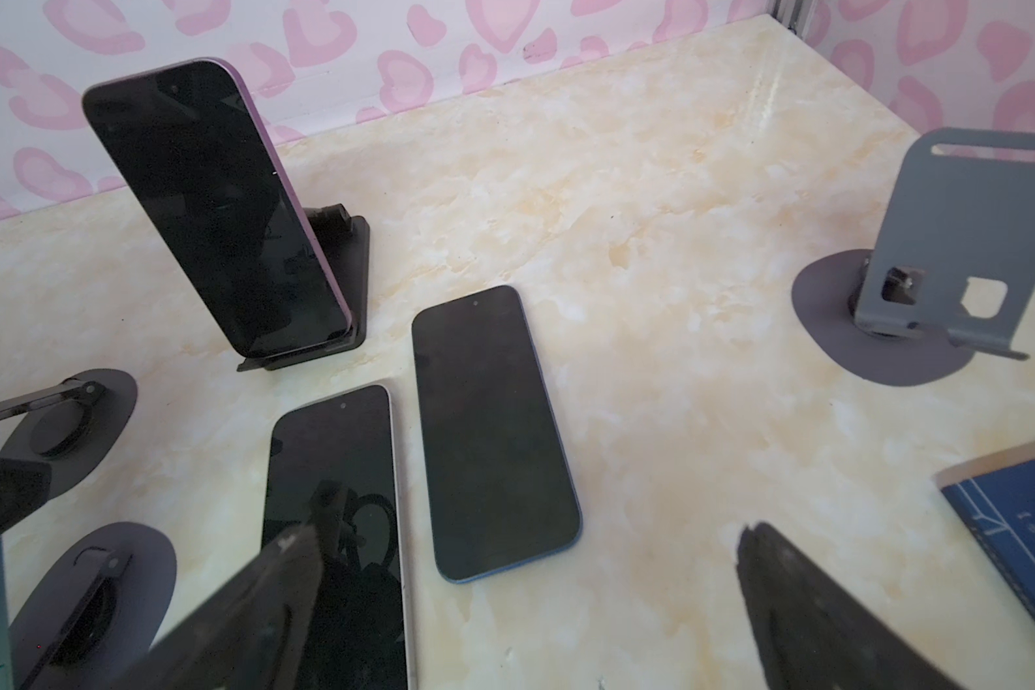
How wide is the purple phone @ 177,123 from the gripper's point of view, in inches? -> Around 2.9 inches.
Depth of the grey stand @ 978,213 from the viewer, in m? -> Around 0.180 meters.
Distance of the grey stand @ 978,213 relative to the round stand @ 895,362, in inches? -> Around 3.2 inches.
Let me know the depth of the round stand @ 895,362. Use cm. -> Around 23.0 centimeters.
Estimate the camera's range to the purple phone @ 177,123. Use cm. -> Around 20.5 centimeters.
